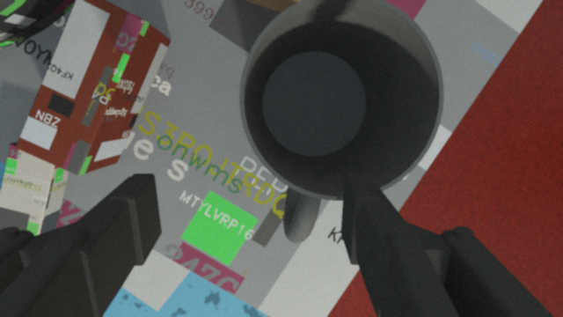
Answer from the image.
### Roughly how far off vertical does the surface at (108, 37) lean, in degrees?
90

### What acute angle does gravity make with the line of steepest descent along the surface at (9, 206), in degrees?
90

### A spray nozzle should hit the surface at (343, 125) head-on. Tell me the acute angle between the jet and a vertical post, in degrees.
0

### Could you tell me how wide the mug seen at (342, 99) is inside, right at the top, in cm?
7.4

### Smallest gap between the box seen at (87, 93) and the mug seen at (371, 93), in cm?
5.2

